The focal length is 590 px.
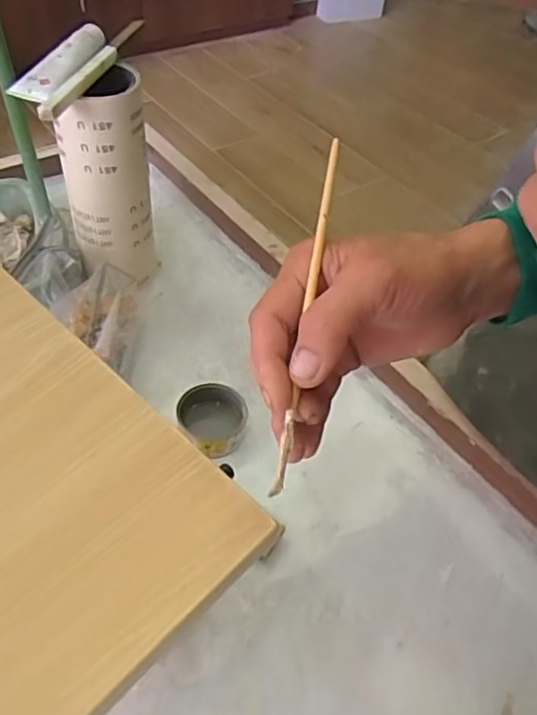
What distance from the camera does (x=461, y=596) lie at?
63.3 centimetres

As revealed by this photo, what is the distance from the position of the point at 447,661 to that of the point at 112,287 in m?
0.576

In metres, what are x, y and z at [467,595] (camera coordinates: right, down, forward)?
(0.207, 0.246, 0.634)

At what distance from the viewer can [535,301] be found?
31.7cm

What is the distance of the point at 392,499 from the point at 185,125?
1632 mm

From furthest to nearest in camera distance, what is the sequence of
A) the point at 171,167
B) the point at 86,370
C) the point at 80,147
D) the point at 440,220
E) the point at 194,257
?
the point at 440,220, the point at 171,167, the point at 194,257, the point at 80,147, the point at 86,370

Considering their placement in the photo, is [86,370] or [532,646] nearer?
[86,370]

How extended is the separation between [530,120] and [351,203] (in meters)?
0.780

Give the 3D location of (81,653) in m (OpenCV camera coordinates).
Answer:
(-0.077, 0.121, 0.244)

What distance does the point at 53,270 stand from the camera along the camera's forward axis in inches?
29.96

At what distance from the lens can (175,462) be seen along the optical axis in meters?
0.304

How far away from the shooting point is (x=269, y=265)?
3.106 feet

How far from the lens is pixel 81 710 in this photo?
9.20 inches

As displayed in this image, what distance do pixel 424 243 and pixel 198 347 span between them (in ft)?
1.879

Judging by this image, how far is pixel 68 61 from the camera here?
26.32 inches

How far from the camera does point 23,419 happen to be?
309 millimetres

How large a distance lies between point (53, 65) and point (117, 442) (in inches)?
21.53

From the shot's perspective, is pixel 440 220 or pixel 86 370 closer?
pixel 86 370

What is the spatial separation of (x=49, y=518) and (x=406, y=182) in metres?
1.798

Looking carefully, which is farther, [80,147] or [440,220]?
[440,220]

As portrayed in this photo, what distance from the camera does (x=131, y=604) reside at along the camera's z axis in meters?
0.256

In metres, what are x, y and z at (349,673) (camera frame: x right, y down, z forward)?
(0.076, 0.299, 0.576)

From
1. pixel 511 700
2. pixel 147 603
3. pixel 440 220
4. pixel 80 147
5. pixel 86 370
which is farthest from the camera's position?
pixel 440 220
